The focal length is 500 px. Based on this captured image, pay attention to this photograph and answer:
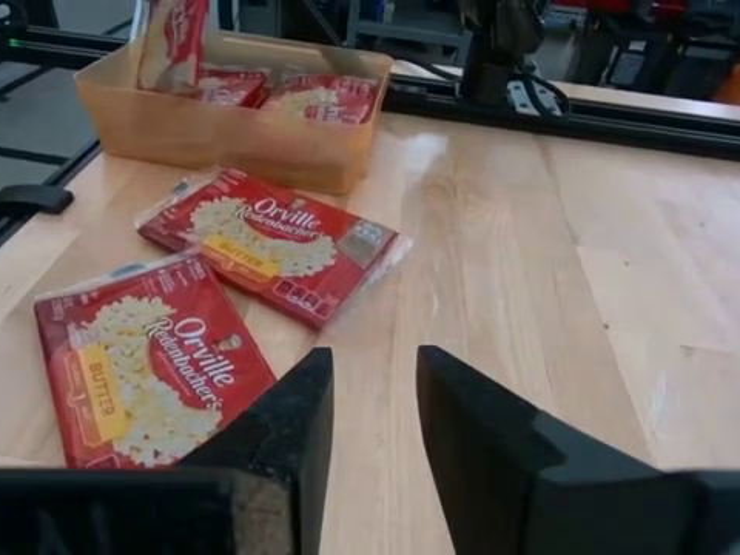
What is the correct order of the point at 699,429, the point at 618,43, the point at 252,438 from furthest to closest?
1. the point at 618,43
2. the point at 699,429
3. the point at 252,438

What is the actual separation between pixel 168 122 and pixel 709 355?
42.2cm

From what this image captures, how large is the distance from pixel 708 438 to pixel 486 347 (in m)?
0.124

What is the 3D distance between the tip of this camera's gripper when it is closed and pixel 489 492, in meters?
0.043

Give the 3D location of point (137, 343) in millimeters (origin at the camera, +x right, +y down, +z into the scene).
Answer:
(-127, 36, 263)

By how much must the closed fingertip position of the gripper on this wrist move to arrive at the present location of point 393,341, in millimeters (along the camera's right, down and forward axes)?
(13, 20, 199)

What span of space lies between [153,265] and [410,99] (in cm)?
36.3

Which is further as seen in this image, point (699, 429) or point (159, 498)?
point (699, 429)

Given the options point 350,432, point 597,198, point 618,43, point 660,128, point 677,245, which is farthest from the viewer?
point 618,43

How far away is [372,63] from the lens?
20.06 inches

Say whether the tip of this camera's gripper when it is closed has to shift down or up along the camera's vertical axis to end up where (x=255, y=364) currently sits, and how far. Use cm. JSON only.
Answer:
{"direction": "down", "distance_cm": 2.8}

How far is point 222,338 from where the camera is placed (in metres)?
0.274

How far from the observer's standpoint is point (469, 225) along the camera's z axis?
415 mm

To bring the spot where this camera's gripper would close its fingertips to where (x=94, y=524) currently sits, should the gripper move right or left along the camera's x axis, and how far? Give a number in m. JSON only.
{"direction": "left", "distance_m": 0.021}

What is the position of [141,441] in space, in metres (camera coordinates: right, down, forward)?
(-0.107, 0.076, 0.223)

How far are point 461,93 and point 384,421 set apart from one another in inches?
16.87

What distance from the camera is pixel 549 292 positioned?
363 mm

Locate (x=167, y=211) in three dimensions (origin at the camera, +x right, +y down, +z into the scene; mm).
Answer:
(-150, -48, 357)

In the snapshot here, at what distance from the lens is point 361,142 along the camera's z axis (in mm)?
394

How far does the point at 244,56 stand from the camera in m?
0.535

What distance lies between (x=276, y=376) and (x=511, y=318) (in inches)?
6.30

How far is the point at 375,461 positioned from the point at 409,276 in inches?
5.69

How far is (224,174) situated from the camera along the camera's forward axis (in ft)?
1.288

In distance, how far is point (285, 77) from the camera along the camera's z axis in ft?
1.750

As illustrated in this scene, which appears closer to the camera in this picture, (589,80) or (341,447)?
(341,447)

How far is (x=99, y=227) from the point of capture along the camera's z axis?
0.351 metres
